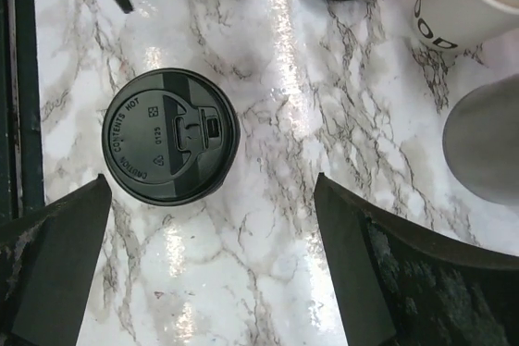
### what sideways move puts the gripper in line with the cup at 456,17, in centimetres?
right by 17.1 cm

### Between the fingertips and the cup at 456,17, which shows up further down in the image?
the fingertips

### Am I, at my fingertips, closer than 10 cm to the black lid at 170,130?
yes

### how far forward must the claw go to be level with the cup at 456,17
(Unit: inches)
about 5.8 in

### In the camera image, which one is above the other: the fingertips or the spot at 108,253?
the fingertips

